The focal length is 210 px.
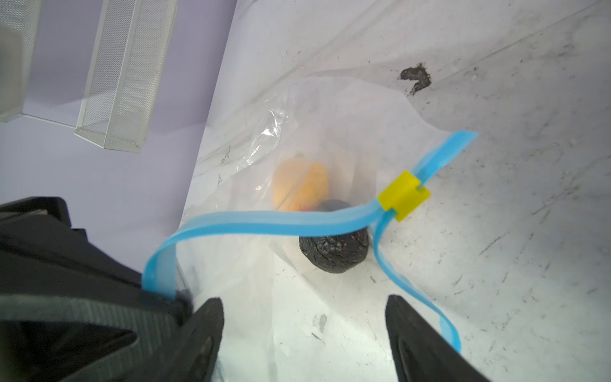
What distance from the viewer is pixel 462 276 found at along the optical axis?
0.498ft

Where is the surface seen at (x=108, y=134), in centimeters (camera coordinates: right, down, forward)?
(-34.1, -8.2, 37.7)

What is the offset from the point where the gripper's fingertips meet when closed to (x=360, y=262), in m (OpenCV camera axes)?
(0.053, 0.014, 0.097)

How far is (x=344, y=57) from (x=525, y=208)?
223 millimetres

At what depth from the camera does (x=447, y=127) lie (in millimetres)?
173

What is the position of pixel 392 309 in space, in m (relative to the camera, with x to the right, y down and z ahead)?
(0.037, 0.049, 0.089)

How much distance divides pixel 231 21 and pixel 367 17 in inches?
19.35

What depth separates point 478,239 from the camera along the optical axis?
0.149m

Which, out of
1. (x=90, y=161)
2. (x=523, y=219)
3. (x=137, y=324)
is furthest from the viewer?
(x=90, y=161)

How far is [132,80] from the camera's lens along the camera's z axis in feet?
1.270

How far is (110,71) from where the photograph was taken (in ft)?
1.475

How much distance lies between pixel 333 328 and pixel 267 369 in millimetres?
124

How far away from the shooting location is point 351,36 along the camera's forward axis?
26.0 centimetres

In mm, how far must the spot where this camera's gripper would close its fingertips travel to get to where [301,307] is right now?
175

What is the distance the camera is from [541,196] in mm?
131

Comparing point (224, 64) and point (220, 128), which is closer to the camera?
point (220, 128)

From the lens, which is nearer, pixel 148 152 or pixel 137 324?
pixel 137 324

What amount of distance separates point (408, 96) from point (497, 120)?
0.071m

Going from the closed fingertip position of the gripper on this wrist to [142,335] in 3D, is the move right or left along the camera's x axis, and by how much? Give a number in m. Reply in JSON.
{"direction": "left", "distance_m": 0.056}

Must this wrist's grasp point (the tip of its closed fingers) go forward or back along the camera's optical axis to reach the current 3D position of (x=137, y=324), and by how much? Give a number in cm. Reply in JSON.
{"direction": "back", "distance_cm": 1.9}

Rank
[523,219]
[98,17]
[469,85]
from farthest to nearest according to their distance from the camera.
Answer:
[98,17] > [469,85] > [523,219]

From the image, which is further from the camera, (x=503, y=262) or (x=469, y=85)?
(x=469, y=85)

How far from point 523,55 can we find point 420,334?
0.189 m

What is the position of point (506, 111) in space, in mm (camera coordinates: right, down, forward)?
(143, -48, 149)

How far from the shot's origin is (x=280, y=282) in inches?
10.98

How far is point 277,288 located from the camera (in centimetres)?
28.1

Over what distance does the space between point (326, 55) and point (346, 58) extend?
38 millimetres
